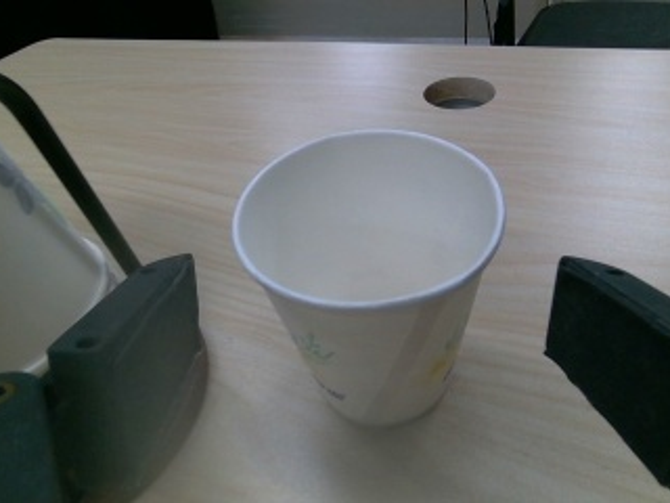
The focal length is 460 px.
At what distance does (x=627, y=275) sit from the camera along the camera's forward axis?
0.085 m

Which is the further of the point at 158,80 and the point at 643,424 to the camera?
the point at 158,80

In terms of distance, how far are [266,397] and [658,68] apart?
1.105 feet

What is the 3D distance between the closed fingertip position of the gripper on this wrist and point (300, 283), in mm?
46

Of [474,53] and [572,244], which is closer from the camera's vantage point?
[572,244]

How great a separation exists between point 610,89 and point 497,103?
7.4 centimetres

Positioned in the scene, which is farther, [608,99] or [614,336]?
[608,99]

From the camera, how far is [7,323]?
0.118 meters

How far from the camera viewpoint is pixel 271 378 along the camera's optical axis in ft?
0.591

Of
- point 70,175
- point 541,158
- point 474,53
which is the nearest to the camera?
point 70,175

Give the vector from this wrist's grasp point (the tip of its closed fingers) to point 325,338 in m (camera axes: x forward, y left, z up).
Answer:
(0.002, 0.010, -0.015)

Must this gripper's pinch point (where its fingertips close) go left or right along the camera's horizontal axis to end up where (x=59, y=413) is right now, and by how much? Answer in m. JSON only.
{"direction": "left", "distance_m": 0.046}

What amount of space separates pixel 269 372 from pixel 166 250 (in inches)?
4.03

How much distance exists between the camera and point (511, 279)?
0.198m

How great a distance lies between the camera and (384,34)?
4.733 feet

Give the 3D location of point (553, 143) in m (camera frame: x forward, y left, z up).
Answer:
(0.265, -0.128, 0.063)

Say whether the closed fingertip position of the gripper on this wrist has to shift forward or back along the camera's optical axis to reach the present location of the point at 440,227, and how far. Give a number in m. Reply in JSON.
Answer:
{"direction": "forward", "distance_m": 0.035}

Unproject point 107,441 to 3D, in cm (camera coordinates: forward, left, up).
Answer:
(6.5, 3.3, -2.7)

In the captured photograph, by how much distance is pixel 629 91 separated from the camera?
296 mm

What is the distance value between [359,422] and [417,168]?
9.0cm

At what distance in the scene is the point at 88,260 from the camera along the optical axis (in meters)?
0.145

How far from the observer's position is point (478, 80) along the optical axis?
33.4 centimetres

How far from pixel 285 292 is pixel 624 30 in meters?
1.043

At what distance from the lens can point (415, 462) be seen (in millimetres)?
150

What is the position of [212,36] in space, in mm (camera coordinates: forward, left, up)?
(1333, 361, 633)

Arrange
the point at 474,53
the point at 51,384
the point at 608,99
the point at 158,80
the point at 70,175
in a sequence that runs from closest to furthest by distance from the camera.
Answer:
the point at 51,384 < the point at 70,175 < the point at 608,99 < the point at 474,53 < the point at 158,80

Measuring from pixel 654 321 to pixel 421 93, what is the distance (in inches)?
11.38
